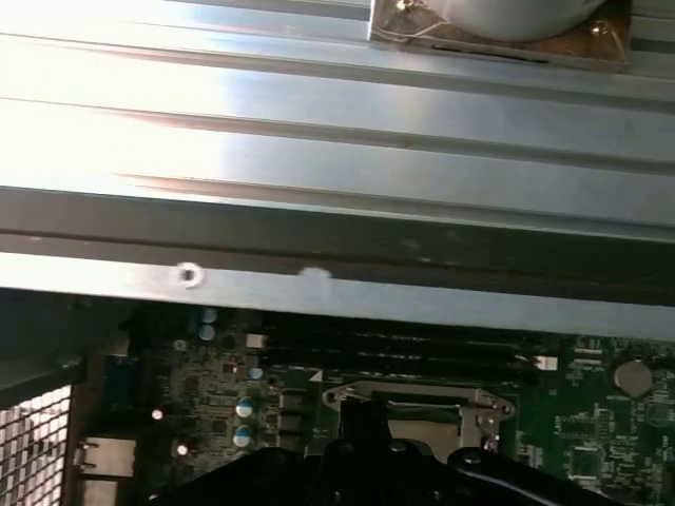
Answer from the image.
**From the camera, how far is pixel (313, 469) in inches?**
4.1

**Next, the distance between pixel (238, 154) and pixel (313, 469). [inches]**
7.8

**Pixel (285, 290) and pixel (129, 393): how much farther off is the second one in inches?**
5.5

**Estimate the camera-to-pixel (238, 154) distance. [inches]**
10.0

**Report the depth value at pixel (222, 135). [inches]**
10.0

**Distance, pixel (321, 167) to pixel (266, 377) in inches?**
5.0

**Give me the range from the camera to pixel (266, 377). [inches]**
8.7

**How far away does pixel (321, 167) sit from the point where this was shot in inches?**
10.1

